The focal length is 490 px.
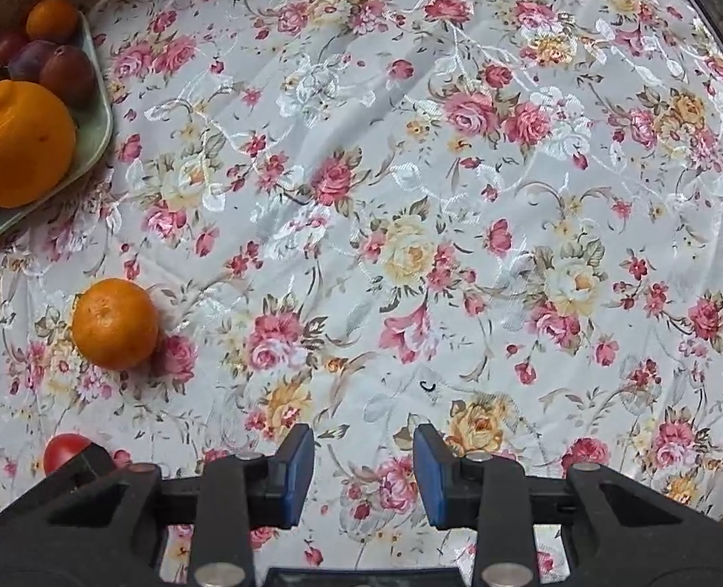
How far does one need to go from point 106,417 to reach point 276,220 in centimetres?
13.2

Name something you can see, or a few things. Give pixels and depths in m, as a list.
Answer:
- floral-clothed bench (419,181): 0.235 m

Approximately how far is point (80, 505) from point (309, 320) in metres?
0.160

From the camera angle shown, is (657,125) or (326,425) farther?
(657,125)

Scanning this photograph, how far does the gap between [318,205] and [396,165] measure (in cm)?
4.3

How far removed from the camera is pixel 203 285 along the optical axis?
228 mm

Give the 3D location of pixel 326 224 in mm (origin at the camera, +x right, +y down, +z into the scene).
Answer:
(-16, -33, 231)

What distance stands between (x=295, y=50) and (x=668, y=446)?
0.294m

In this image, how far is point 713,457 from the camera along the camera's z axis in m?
0.210

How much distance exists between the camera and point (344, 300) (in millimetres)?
226

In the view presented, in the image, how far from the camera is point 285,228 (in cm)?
23.2

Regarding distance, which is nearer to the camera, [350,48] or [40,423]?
[40,423]

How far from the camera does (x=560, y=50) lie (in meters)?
0.247

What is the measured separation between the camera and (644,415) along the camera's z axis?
0.214 metres

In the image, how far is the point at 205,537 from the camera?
62 millimetres

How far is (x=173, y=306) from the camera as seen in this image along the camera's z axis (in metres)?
0.227

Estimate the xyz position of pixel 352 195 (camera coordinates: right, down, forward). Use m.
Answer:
(-0.004, -0.048, 0.234)
